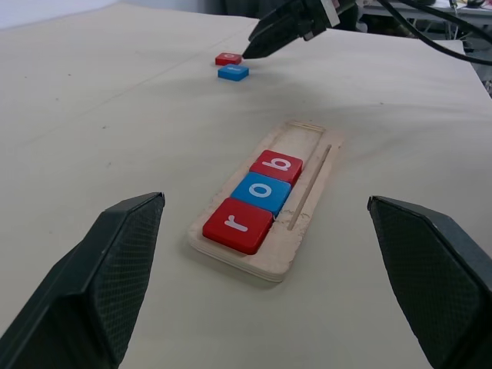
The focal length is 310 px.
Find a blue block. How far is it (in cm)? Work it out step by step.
Location: (265, 192)
Edges: (241, 182), (285, 201)
Size in the image = √((285 - 241)² + (201 - 182)²) = 48 px
Actual size ≈ 3.4 cm
Distance = focal length · actual size / size in the image = 310 · 3.4 / 48 = 22.0 cm
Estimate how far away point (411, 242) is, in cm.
7.7
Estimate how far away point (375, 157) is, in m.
0.270
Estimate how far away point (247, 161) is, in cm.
24.6
